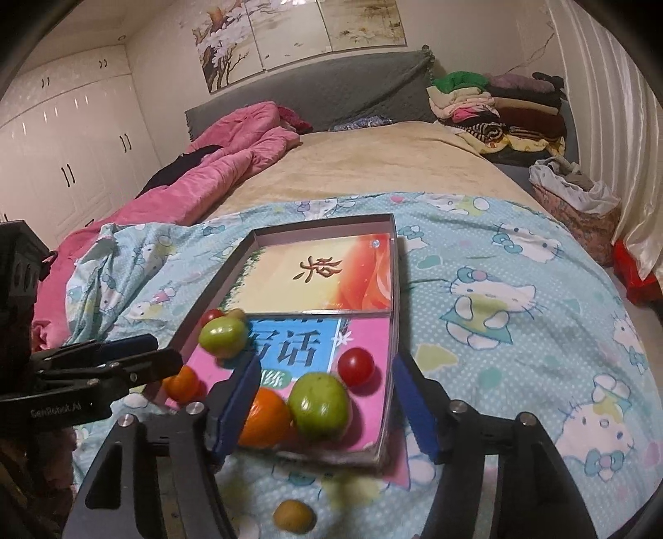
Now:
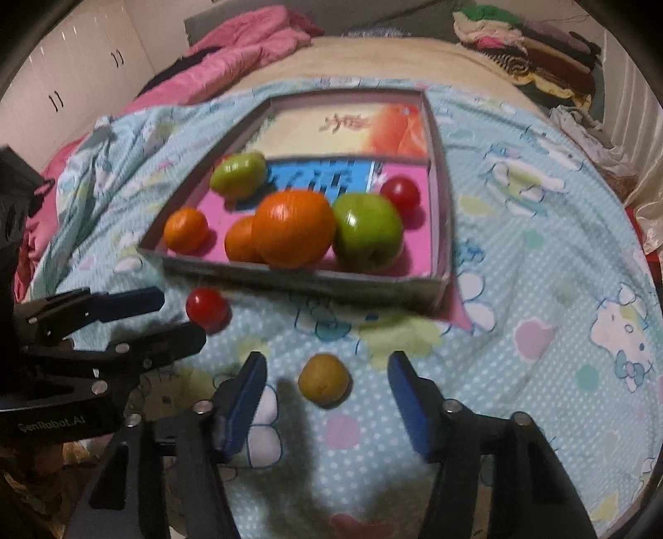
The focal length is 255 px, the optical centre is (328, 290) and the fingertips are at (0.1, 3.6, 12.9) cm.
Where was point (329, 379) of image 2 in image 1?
[294, 519]
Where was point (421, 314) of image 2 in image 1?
[366, 474]
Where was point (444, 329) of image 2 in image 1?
[384, 487]
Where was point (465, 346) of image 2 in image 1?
[402, 498]
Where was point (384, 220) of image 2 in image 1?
[329, 411]
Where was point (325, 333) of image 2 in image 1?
[297, 480]
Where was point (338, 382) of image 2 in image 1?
[302, 521]
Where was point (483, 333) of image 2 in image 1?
[421, 487]
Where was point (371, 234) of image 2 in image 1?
[319, 423]
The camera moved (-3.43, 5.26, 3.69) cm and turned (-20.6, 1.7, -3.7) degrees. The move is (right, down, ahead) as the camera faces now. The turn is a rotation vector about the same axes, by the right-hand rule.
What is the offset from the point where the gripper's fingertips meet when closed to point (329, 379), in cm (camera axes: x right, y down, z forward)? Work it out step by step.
Same point in image 1: (294, 519)
Lens distortion: too large to triangulate
Depth by eye ≈ 11.9 cm
Right of the camera ≈ 0.0 cm
Down from the camera ≈ 4.3 cm
Offset = (right, down, depth) − fingertips = (0.0, 4.3, 11.9) − (0.1, 3.6, 12.9) = (-0.1, 0.7, -1.0) cm
Between the fingers? yes
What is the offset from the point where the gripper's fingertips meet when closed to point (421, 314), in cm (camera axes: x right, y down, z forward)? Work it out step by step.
Same point in image 1: (366, 474)
Lens distortion: large, but it mostly cancels out here
Corrected for the turn = (366, 474) rotated by (20.6, -1.7, 3.7) degrees = (345, 360)
Shift in x = 345 − 421 = -76 px
Pixels from centre = 345 − 328 = 17 px
Depth = (focal length × move right − pixels from centre × move ahead) ÷ shift = (255 × (-3.43) − 17 × 3.69) ÷ (-76) = (-874.65 − 62.73) ÷ (-76) = -937.38 ÷ (-76) = 12.3 cm
Right of the camera ≈ 4.7 cm
Down from the camera ≈ 1.2 cm
Offset = (right, down, depth) − fingertips = (4.7, 1.2, 12.3) − (0.1, 3.6, 12.9) = (4.6, -2.4, -0.6) cm
Between the fingers? no
